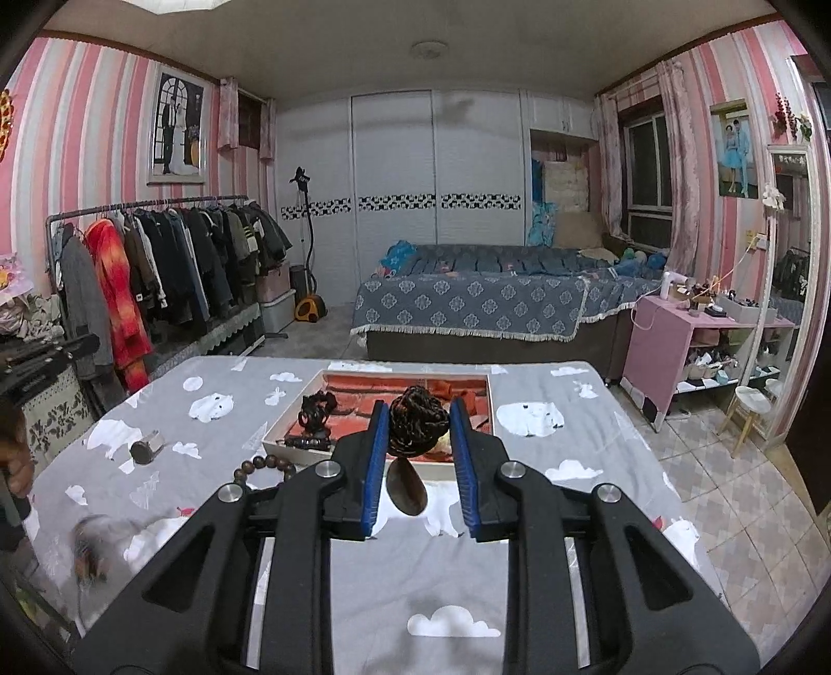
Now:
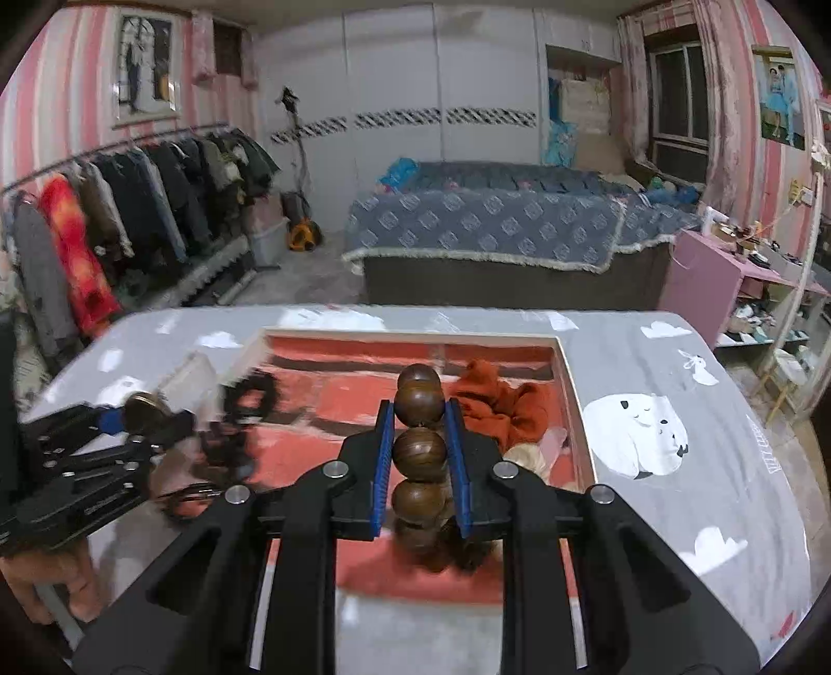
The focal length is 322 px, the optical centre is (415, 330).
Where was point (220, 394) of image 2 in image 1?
[301, 401]
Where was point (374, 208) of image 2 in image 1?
[376, 290]
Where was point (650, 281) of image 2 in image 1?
[615, 343]
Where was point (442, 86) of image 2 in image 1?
[437, 172]
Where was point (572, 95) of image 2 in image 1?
[553, 176]
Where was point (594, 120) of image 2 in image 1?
[574, 199]
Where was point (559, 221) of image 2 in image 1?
[531, 300]
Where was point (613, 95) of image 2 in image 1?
[591, 172]
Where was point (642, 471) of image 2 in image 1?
[529, 434]
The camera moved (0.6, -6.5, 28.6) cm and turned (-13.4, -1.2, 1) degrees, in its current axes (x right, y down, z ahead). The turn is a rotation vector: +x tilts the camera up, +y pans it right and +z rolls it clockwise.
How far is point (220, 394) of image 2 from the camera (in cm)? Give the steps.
Same point in image 1: (301, 401)
Lens distortion: too large to triangulate
Estimated depth ~ 27.8 cm
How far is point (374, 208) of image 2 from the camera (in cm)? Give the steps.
Same point in image 1: (376, 290)
Lens distortion: small
Corrected for the turn = (376, 290) rotated by (13.4, 1.2, -1) degrees = (379, 211)
Parallax in x = 379 - 374 = 5 px, too small to triangulate
Estimated depth ~ 132.4 cm
